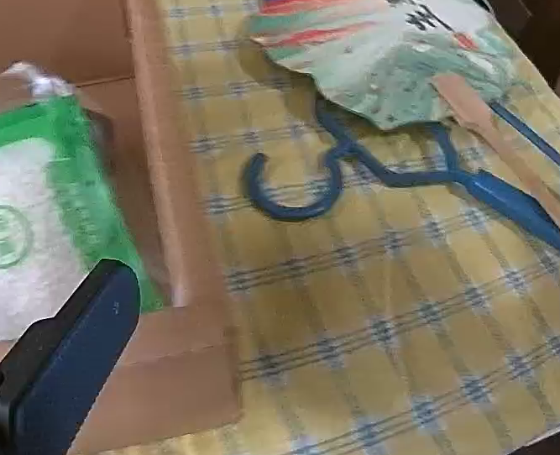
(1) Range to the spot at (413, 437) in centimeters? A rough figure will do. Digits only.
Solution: 22
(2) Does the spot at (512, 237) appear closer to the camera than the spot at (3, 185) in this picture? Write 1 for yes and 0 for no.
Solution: 0
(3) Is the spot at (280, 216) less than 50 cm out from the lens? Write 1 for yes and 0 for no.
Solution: 1
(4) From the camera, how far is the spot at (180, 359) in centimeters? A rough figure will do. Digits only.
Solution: 13
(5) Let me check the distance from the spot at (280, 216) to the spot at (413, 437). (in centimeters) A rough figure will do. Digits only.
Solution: 14
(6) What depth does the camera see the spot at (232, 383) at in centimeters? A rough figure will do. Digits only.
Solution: 16
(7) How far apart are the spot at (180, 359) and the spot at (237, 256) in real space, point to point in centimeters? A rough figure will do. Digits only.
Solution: 14
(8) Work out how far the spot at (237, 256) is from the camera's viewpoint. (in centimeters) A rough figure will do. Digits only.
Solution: 27
